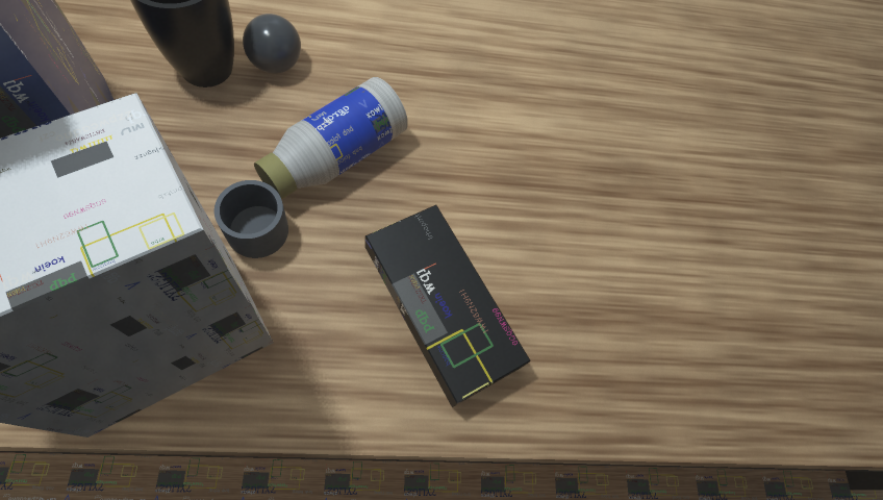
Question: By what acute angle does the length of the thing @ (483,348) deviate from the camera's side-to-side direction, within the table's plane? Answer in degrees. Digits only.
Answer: 61

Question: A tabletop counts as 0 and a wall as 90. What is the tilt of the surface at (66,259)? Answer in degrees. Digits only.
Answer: 0

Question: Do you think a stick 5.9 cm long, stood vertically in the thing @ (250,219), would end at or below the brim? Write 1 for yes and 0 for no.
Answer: 0

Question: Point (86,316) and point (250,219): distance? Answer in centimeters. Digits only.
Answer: 18.4

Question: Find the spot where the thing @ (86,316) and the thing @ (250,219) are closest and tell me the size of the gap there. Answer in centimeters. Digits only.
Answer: 0.5

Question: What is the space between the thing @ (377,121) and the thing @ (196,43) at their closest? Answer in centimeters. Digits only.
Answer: 7.5

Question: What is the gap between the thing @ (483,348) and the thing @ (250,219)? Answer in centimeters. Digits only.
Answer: 5.4

